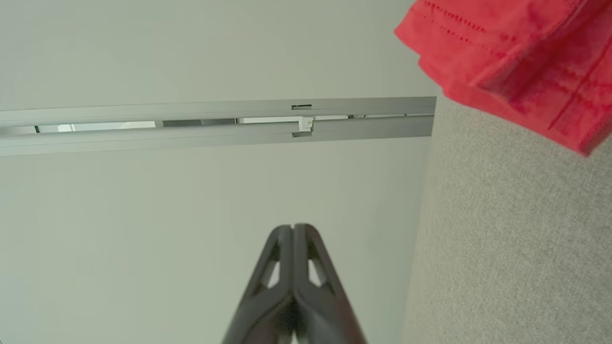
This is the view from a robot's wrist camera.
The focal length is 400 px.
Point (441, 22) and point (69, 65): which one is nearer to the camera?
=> point (441, 22)
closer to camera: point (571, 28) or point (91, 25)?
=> point (571, 28)
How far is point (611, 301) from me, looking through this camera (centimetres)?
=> approximately 15.1cm
